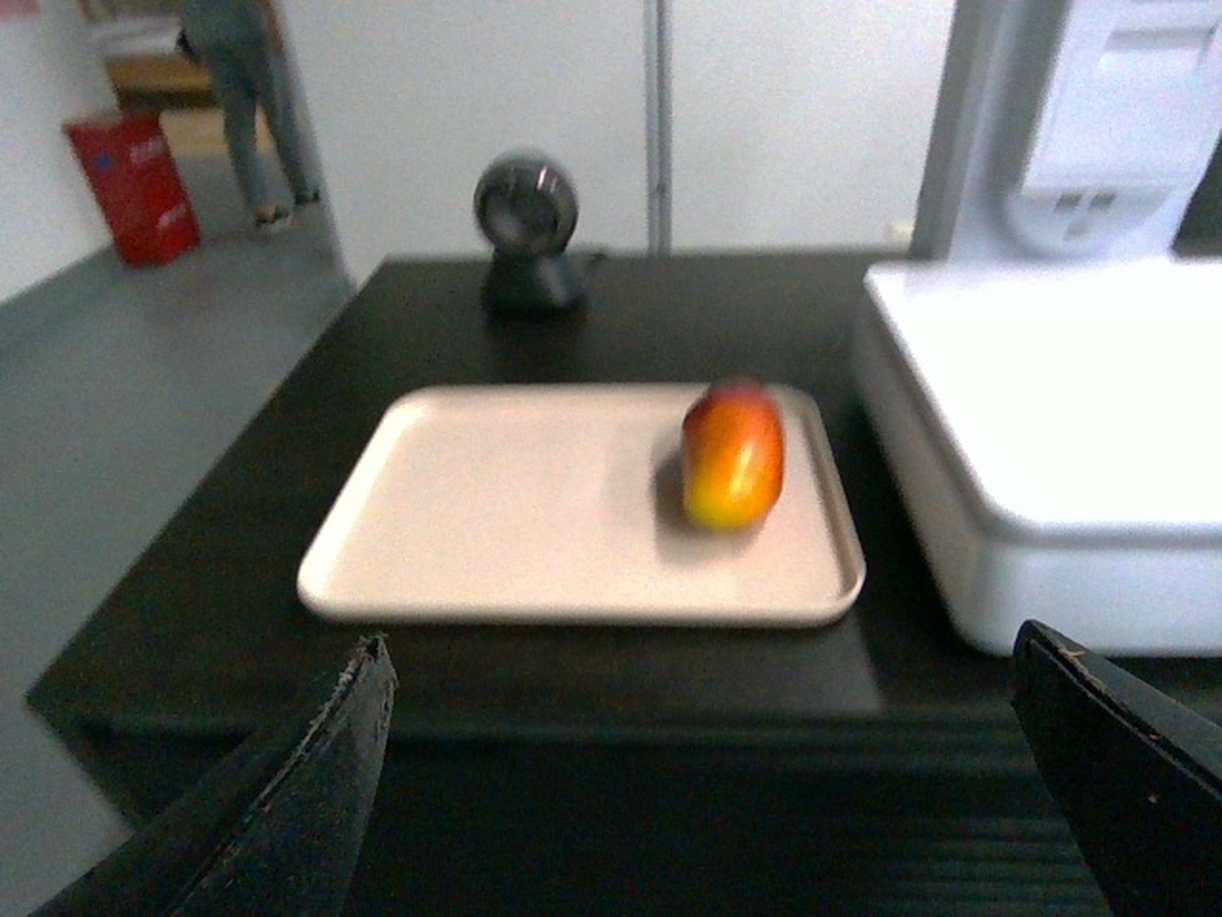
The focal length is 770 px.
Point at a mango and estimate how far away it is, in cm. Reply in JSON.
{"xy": [736, 451], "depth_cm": 42.6}
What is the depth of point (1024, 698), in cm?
9.9
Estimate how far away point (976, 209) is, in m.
0.589
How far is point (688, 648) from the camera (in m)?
0.382
